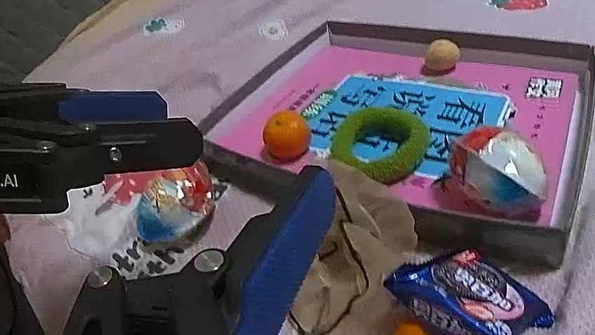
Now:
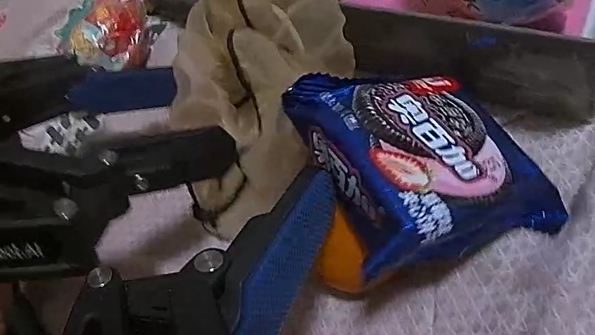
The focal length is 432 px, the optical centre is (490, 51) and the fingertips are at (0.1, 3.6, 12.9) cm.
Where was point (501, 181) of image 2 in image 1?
[523, 307]
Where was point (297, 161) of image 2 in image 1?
[389, 301]
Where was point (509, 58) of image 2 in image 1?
[508, 235]
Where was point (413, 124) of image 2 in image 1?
[470, 285]
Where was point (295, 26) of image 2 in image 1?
[374, 218]
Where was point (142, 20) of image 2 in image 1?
[209, 181]
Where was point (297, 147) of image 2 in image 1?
[389, 294]
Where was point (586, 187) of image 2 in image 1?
[561, 304]
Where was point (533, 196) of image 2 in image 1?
[536, 311]
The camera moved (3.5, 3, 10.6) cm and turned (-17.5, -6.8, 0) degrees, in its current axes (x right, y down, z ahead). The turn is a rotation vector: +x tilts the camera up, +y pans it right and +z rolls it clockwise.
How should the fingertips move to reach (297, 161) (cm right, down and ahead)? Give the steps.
Same point in image 1: (389, 301)
Lens distortion: large, but it has little effect on this depth
Without the rotation = (389, 301) rotated by (17.5, 6.8, 0) degrees = (450, 144)
Disparity in x = 450 - 297 = 153 px
Pixels from centre = 450 - 490 = -40 px
Depth = (focal length * move right - pixels from centre * move ahead) / disparity = (432 * 3.5 - (-40) * 10.6) / 153 = (1512 - (-424)) / 153 = 1936 / 153 = 12.7 cm
Right of the camera ≈ -6.2 cm
Down from the camera ≈ 3.5 cm
From the fingertips = (right, down, depth) - fingertips = (-6.2, 3.5, 12.7) - (0.1, 3.6, 12.9) = (-6.3, -0.1, -0.2) cm
If I closed now, would that point be between the fingertips? no
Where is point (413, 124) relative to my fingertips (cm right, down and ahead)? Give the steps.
Same point in image 1: (470, 285)
Lens distortion: large, but it has little effect on this depth
Without the rotation = (470, 285) rotated by (17.5, 6.8, 0) degrees = (521, 135)
Disparity in x = 521 - 413 = 108 px
Pixels from centre = 521 - 490 = 31 px
Depth = (focal length * move right - pixels from centre * move ahead) / disparity = (432 * 3.5 - 31 * 10.6) / 108 = (1512 - 328.6) / 108 = 1183.4 / 108 = 11.0 cm
Right of the camera = (x - centre x) * depth / focal length = (413 - 490) * 11.0 / 432 = -2.0 cm
Down from the camera = (y - centre y) * depth / focal length = (124 - 51) * 11.0 / 432 = 1.9 cm
From the fingertips = (right, down, depth) - fingertips = (-2.0, 1.9, 11.0) - (0.1, 3.6, 12.9) = (-2.1, -1.7, -1.9) cm
If I closed now, would that point be between the fingertips? no
